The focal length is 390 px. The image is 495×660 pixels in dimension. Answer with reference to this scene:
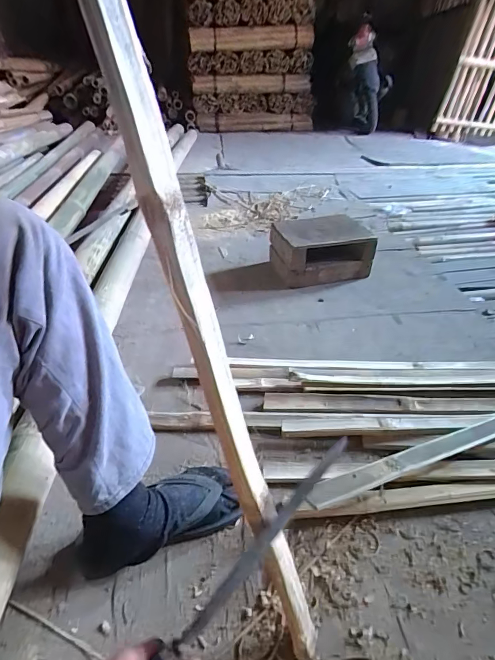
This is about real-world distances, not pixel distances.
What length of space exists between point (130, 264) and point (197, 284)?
93.2 cm

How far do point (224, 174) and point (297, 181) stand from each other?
1.473ft

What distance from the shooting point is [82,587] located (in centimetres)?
51.4

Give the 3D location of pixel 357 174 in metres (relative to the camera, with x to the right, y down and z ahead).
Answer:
(0.665, -0.944, 2.371)

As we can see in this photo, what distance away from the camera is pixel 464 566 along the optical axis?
53.9cm

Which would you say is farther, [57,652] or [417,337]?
[417,337]

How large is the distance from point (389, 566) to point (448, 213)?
1.727m

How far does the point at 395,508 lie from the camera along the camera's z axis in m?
0.588

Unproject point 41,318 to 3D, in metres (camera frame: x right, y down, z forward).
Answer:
(-0.200, -0.011, 0.380)

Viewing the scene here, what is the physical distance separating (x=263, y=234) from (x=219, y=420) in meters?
1.270

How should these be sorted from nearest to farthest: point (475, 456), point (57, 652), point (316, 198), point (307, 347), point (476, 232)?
point (57, 652) < point (475, 456) < point (307, 347) < point (476, 232) < point (316, 198)

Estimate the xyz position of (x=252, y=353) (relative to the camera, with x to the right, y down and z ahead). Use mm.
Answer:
(11, 54, 885)

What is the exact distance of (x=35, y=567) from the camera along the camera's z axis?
532 mm

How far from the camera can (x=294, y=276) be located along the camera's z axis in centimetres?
113.5

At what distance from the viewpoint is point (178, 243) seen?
0.873 feet

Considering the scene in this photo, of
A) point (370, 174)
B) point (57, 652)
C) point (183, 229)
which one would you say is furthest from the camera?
point (370, 174)

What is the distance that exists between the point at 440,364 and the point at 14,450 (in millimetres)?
842

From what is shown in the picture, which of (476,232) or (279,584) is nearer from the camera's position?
(279,584)

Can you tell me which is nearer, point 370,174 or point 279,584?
point 279,584

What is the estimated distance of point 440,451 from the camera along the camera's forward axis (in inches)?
24.12

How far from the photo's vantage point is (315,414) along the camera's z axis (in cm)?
72.1

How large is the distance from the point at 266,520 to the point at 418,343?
73.9cm

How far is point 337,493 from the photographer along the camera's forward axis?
0.545m
